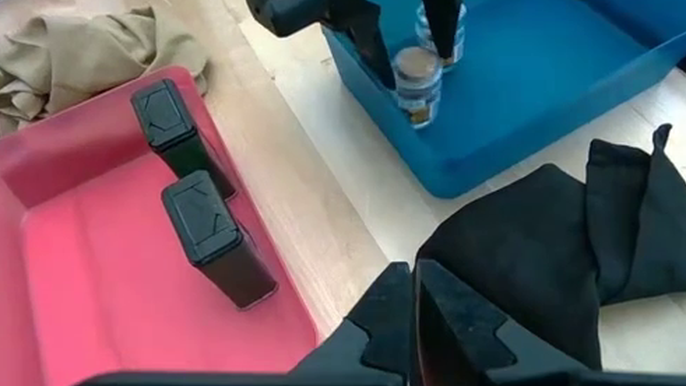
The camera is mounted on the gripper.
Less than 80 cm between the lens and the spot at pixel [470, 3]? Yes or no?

Yes

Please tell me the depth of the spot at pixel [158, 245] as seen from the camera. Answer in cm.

Looks like 34.4 cm.

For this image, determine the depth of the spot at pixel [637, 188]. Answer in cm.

I'd estimate 26.1 cm.

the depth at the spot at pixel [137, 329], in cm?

31.2 cm or so.

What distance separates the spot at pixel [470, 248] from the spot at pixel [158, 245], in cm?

approx 22.8 cm

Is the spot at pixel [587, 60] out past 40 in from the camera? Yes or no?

No

